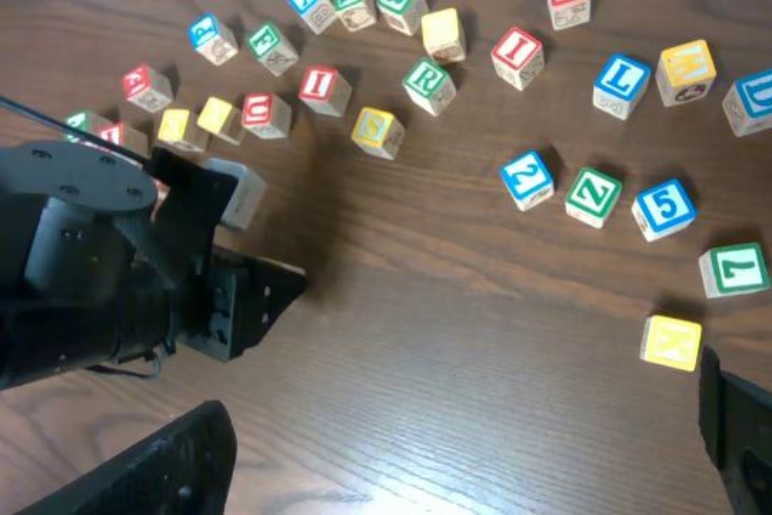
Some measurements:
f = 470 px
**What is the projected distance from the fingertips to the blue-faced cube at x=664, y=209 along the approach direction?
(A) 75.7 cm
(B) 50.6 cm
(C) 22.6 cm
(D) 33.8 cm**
C

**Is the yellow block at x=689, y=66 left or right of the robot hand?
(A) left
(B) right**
B

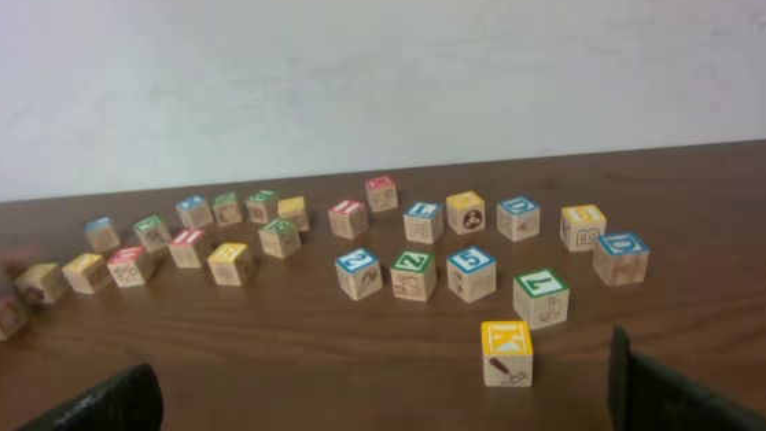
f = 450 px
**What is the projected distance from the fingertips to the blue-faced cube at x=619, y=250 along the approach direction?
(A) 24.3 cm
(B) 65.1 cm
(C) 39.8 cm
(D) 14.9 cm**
A

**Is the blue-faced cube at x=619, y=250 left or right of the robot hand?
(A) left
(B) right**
B

